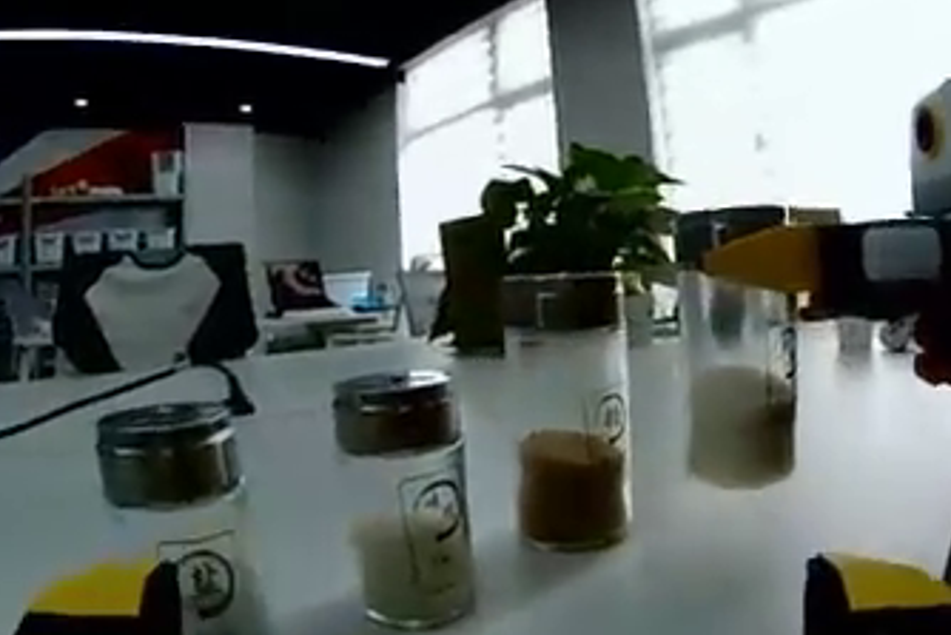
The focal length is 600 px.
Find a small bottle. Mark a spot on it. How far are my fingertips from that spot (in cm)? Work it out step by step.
Where the fingertips would meet: at (487, 536), depth ≈ 12.4 cm
Small bottle: at (400, 437), depth ≈ 19.0 cm
Ahead = object depth - fingertip depth = 19.0 - 12.4 = 6.6 cm
Right of the fingertips ≈ -3.0 cm
Down from the fingertips ≈ -0.8 cm
Straight-line distance = √(ahead² + right² + down²) = √(6.6² + (-3.0)² + (-0.8)²) = 7.3 cm
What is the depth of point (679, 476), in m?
0.337
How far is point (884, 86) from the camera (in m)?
1.897
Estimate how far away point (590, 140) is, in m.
3.018
